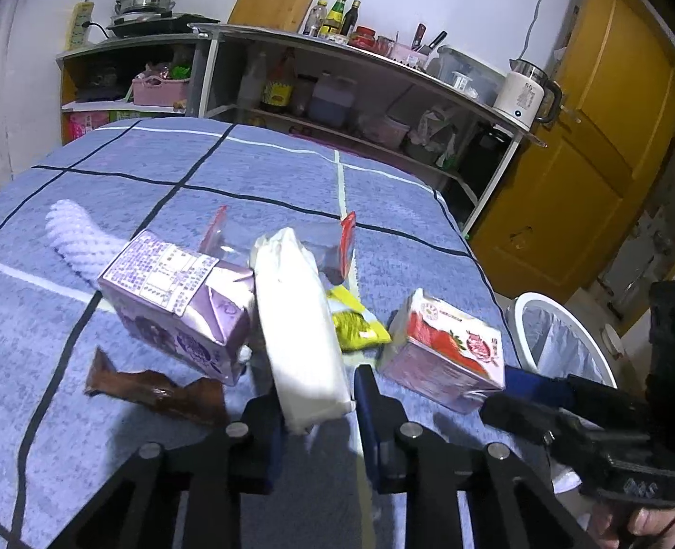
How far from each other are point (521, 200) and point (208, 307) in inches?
49.56

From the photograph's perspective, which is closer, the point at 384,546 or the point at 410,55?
the point at 384,546

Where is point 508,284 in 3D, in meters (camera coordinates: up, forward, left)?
(-0.035, 1.267, -0.841)

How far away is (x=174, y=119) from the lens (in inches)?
14.87

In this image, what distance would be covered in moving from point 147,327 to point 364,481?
0.419 ft

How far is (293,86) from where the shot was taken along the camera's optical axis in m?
0.99

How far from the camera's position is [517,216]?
105.7 cm

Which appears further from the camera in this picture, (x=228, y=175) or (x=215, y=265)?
(x=228, y=175)

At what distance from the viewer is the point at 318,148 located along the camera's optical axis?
0.42 meters

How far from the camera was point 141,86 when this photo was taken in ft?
2.17

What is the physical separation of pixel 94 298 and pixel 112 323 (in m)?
0.03

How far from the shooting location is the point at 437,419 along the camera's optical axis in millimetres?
153

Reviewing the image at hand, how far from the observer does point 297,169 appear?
0.34 m

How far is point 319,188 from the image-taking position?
316mm

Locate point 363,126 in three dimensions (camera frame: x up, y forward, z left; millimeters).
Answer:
(592, 1060, -108)

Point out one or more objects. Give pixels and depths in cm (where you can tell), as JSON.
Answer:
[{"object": "red strawberry carton", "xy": [446, 351], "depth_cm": 14.7}, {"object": "blue checked tablecloth", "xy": [232, 170], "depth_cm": 29.4}, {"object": "purple milk carton", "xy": [174, 304], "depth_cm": 9.8}, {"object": "yellow packet", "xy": [355, 323], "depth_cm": 16.5}, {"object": "brown wrapper", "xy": [155, 394], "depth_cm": 10.8}, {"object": "white foam net", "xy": [79, 247]}]

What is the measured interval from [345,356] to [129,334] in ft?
0.41

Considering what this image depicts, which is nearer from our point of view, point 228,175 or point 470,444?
point 470,444
